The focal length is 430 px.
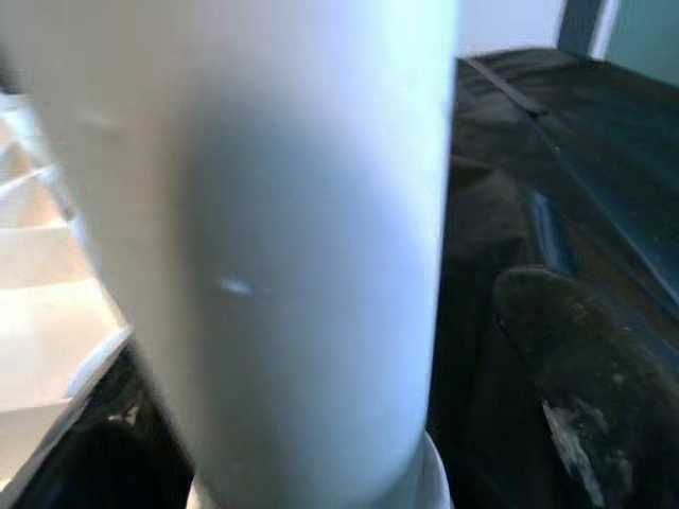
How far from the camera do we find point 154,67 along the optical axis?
0.048 metres

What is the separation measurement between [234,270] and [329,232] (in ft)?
0.041

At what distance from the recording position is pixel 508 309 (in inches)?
3.29

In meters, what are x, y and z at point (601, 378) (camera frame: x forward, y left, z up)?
(0.062, -0.038, -0.019)

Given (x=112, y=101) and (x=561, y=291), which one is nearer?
(x=112, y=101)

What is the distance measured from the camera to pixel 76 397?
6.3cm

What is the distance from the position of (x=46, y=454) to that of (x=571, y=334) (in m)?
0.078

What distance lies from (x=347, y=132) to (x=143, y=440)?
5.4 centimetres

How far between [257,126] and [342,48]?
1.7 cm

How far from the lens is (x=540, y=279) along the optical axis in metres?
0.080

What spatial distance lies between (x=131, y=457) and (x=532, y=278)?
75 mm

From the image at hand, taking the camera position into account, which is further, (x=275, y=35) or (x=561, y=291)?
(x=561, y=291)

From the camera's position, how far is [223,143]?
4.6 centimetres

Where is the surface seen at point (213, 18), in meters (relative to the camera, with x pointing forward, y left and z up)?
(0.046, 0.014, 0.026)

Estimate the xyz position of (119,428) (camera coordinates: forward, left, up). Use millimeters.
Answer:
(60, 31, -25)

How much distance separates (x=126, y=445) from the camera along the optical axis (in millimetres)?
62

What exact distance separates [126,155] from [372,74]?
1.36 inches

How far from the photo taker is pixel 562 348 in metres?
0.069

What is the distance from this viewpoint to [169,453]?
2.68 inches

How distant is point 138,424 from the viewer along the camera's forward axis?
63mm
